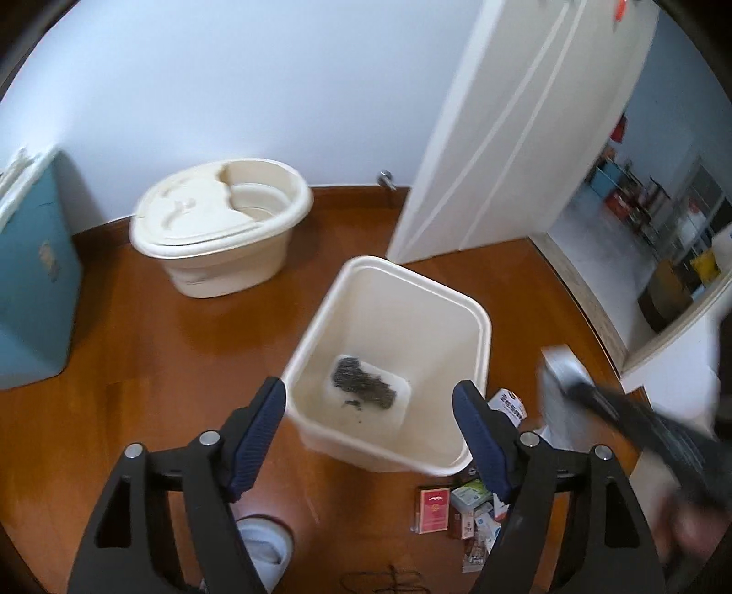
- closer one (the surface at (248,516), the surface at (200,134)): surface at (248,516)
- depth at the surface at (355,376) (centimetres): 52
- depth at the surface at (443,113) (centimetres): 43
- the surface at (473,214) depth (from camera) (centimetres): 73
- the surface at (402,341) z distance from camera (centimetres): 47
- the surface at (230,277) observed depth (centimetres): 52
